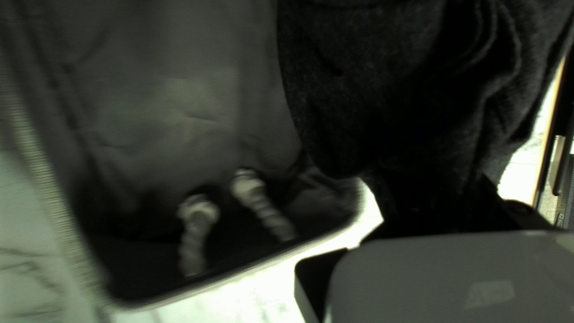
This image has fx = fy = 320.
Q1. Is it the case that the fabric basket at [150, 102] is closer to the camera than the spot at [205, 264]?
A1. No.

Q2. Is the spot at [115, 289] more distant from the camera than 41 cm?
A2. No.

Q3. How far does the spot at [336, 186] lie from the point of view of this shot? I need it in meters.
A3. About 0.262 m.

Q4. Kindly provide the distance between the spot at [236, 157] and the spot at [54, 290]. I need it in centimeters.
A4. About 20.3 cm.

